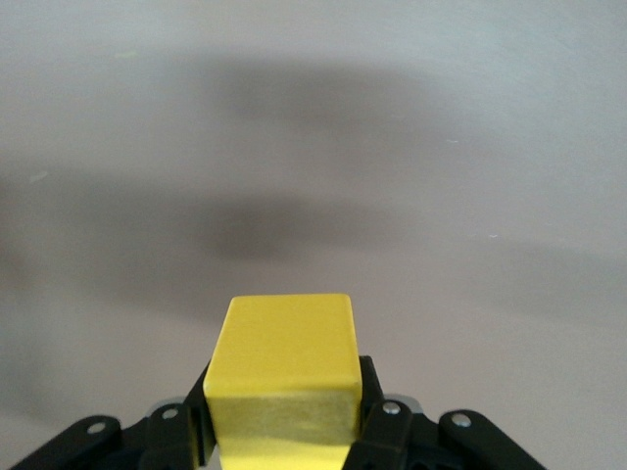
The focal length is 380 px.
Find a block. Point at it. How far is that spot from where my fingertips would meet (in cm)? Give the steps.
Where the fingertips would meet: pixel (290, 374), depth: about 16.4 cm
Block: pixel (281, 384), depth: about 12.3 cm
Ahead = object depth - fingertip depth = 12.3 - 16.4 = -4.1 cm
Right of the fingertips: about 0.0 cm
Down from the fingertips: about -1.1 cm
Straight-line distance = sqrt(ahead^2 + right^2 + down^2) = sqrt((-4.1)^2 + 0.0^2 + (-1.1)^2) = 4.2 cm
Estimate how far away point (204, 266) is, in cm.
36.1
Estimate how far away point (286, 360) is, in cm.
13.1
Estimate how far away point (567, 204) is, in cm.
27.6
